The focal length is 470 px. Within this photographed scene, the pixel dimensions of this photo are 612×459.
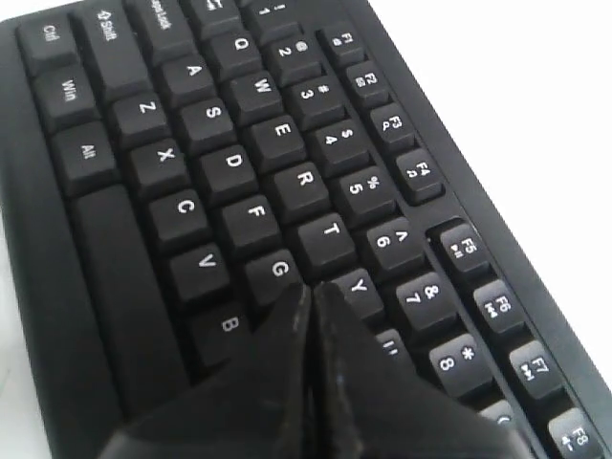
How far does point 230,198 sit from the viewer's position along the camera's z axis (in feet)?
0.479

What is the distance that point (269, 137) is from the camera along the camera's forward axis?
15.3 cm

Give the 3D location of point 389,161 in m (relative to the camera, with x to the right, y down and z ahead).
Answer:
(0.028, -0.016, 0.155)

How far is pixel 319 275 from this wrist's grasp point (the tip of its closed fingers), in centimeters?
2.4

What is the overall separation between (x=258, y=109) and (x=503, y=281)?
9.4cm

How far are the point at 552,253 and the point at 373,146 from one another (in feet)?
0.256

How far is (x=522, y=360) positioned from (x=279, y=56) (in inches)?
4.82

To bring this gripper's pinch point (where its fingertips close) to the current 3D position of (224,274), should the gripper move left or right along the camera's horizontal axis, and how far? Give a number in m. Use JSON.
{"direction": "left", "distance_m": 0.025}

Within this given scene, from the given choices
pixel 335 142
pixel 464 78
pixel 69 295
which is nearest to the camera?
pixel 69 295

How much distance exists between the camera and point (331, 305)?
0.102 meters

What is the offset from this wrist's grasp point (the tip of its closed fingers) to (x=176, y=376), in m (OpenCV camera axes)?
(-0.035, 0.010, 0.004)

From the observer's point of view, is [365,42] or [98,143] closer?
[98,143]

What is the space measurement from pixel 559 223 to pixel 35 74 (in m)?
0.193

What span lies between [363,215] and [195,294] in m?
0.055

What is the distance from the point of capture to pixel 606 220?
0.593 ft

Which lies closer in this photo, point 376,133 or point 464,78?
point 376,133

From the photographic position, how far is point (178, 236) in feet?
0.454

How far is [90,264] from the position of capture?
13.6cm

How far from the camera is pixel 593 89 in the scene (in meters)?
0.204

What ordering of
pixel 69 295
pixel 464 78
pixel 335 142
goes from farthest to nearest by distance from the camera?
pixel 464 78
pixel 335 142
pixel 69 295

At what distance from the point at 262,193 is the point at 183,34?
0.065m

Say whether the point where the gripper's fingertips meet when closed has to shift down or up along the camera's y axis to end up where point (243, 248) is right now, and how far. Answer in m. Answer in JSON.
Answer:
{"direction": "up", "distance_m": 0.023}

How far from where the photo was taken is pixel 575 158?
0.190 metres

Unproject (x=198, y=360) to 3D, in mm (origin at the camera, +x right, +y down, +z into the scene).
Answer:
(-29, 40, 127)

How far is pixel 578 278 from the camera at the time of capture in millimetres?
170

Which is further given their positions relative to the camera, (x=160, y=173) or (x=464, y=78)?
(x=464, y=78)

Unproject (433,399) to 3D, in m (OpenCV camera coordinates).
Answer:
(0.018, 0.026, 0.065)
